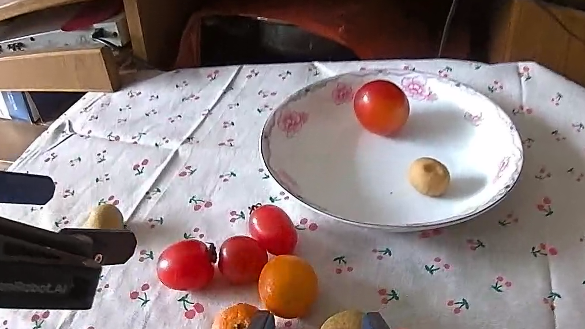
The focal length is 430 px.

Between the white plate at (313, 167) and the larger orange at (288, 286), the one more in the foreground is the larger orange.
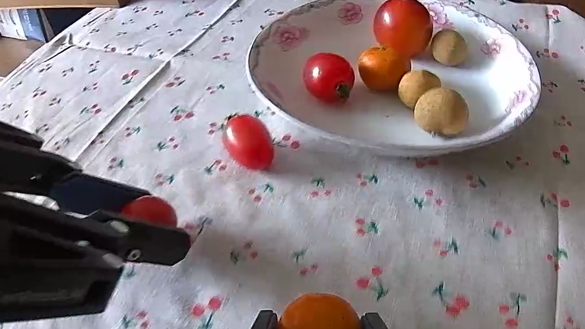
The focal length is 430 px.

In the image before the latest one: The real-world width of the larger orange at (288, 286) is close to 3.2 centimeters.
